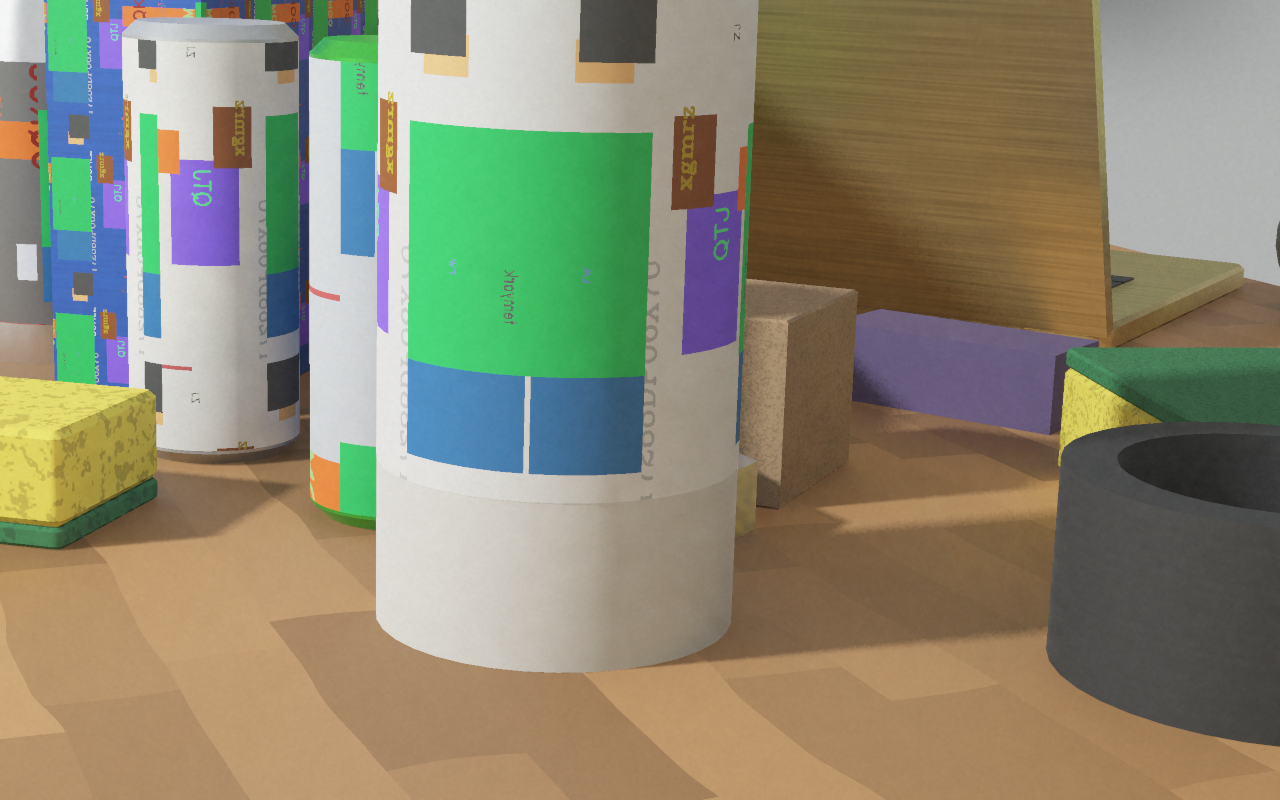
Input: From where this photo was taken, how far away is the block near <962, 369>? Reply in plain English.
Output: It's about 74.2 centimeters away.
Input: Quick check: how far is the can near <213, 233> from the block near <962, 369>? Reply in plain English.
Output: Somewhere around 26.8 centimeters.
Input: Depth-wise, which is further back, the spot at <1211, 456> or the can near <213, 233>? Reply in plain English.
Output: That would be the can near <213, 233>.
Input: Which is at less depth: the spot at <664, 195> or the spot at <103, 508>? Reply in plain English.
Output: The spot at <664, 195>, I think.
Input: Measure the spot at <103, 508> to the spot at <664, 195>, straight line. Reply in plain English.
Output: Just about 20.7 centimeters.
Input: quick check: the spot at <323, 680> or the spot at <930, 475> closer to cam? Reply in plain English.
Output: The spot at <323, 680> is nearer.
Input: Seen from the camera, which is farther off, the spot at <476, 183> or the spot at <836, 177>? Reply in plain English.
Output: It would be the spot at <836, 177>.
